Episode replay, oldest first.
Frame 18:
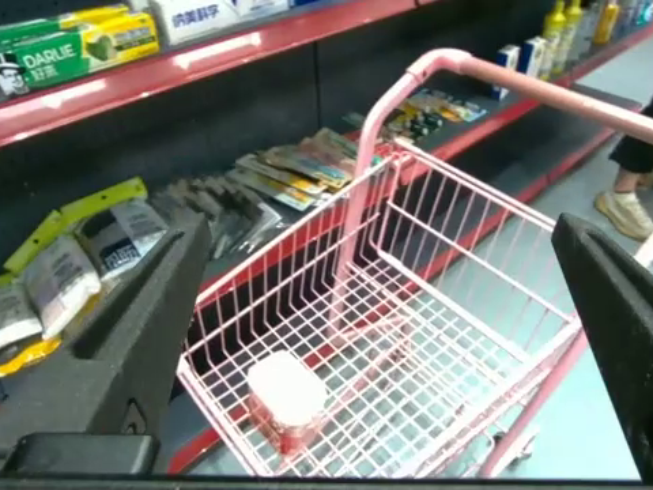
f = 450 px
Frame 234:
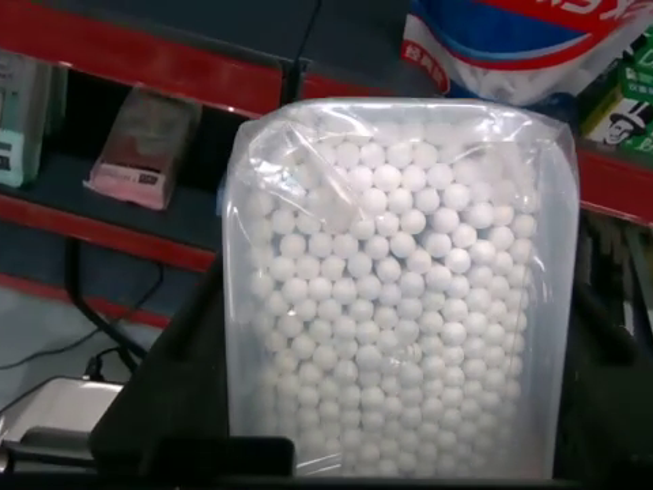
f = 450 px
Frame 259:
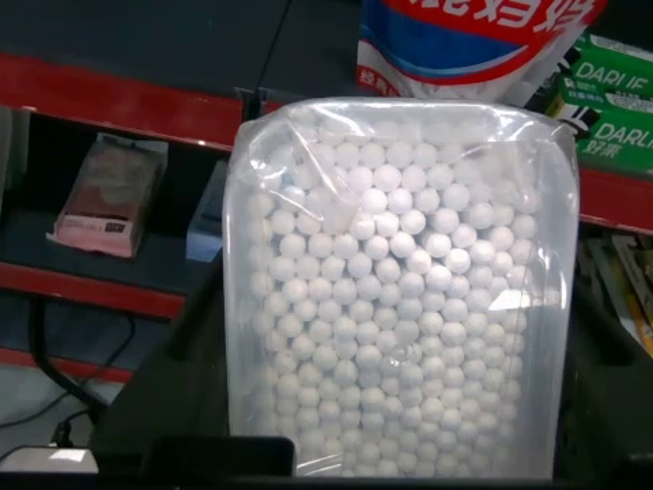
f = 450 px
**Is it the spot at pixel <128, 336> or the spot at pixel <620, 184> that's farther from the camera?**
spot at pixel <128, 336>

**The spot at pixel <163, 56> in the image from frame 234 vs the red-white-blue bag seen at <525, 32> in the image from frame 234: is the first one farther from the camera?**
Yes.

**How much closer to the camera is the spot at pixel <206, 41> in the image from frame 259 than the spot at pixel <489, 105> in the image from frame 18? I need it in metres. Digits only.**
0.98

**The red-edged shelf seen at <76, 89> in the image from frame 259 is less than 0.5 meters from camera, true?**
Yes.

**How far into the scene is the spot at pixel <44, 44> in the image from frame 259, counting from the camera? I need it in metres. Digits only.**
0.31

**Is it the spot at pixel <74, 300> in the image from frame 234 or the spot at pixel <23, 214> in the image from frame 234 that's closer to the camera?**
spot at pixel <23, 214> in the image from frame 234

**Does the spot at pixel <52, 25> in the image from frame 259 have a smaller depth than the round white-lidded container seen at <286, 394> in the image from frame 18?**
Yes.

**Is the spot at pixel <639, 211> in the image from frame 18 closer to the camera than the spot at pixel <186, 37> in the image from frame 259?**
No.

